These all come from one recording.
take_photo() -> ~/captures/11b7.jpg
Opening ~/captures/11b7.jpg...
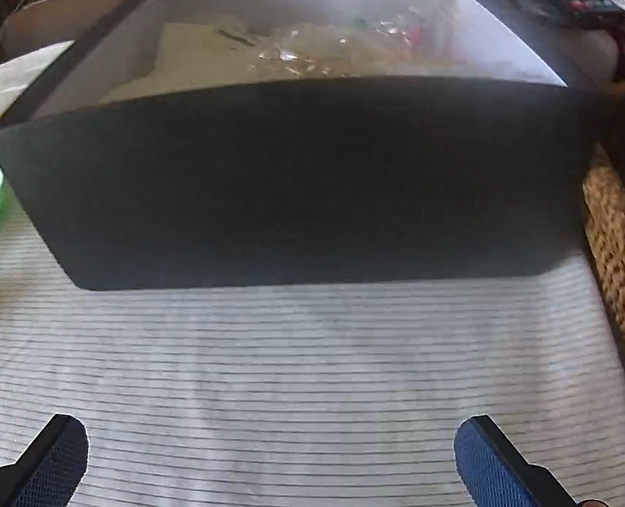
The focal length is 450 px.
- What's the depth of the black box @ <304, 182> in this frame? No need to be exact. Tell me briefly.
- 189 mm from the camera.
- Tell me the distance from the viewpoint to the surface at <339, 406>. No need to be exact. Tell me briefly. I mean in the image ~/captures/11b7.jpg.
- It's roughly 192 mm from the lens.
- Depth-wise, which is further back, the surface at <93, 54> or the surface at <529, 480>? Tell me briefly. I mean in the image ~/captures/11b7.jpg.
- That would be the surface at <93, 54>.
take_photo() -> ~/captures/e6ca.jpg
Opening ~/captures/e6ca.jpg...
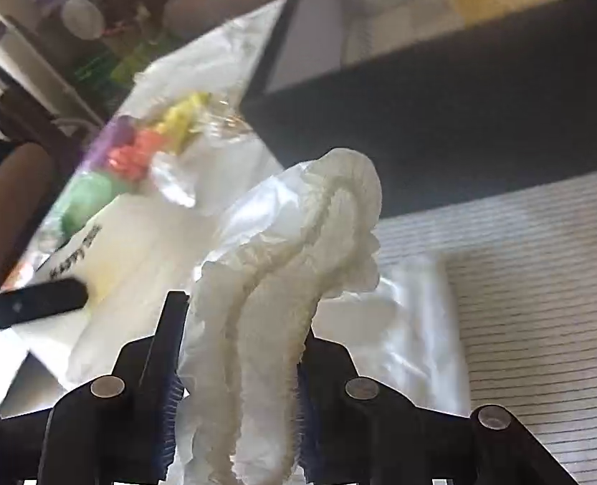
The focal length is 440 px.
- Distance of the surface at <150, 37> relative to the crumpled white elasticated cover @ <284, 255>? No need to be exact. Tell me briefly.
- Looks like 1561 mm.
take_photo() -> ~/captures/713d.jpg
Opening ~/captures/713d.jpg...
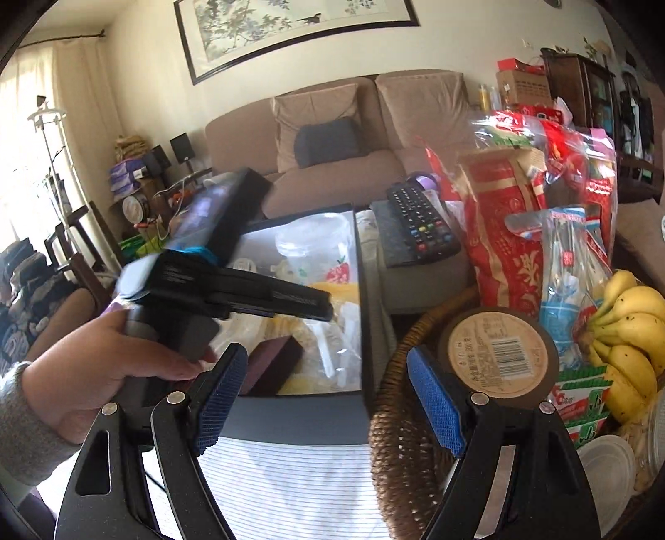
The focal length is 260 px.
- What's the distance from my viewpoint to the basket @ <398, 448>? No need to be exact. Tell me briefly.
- I'd estimate 143 mm.
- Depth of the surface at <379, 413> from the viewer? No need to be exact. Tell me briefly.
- The surface at <379, 413> sits about 166 mm away.
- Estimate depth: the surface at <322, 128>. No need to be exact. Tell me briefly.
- It's 1207 mm away.
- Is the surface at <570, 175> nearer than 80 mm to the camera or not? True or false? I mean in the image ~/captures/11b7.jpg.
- false
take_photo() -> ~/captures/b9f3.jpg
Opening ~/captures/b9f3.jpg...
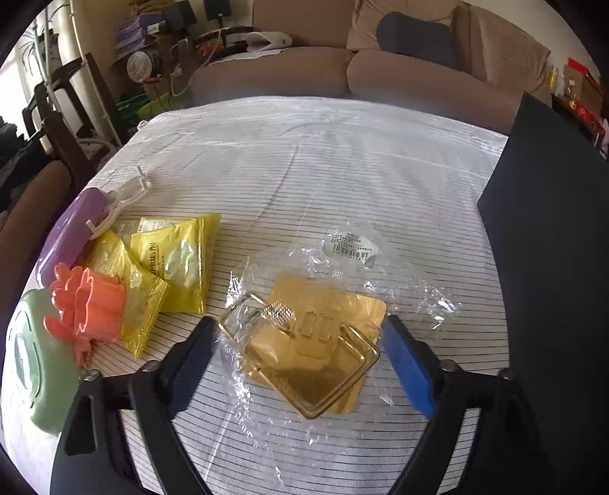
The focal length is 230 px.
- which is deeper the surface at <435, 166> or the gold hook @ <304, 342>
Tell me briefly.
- the surface at <435, 166>
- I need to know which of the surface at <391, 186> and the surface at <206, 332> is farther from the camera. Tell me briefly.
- The surface at <391, 186> is the more distant one.
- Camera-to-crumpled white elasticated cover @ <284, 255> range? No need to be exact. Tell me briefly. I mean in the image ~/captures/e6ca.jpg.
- 106 mm or so.
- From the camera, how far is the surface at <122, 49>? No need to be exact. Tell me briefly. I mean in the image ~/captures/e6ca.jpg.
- About 1516 mm.
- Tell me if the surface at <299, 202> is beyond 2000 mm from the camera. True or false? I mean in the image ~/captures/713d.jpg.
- false
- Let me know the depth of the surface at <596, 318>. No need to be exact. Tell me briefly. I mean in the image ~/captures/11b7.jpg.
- About 208 mm.
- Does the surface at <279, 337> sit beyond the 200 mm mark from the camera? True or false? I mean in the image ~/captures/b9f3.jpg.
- false
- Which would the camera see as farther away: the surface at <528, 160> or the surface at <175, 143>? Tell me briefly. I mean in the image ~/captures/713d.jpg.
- Probably the surface at <175, 143>.
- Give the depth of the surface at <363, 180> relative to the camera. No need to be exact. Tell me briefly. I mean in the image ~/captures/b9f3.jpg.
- Approximately 188 mm.
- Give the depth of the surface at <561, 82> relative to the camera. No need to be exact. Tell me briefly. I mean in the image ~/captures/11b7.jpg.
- The camera is 181 mm from the surface at <561, 82>.
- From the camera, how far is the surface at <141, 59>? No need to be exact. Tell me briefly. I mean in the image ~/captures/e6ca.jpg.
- The camera is 1459 mm from the surface at <141, 59>.
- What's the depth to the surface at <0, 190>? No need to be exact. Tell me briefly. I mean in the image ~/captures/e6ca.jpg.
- Around 975 mm.
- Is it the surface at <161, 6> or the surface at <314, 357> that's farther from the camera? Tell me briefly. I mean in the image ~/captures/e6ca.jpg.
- The surface at <161, 6>, by depth.
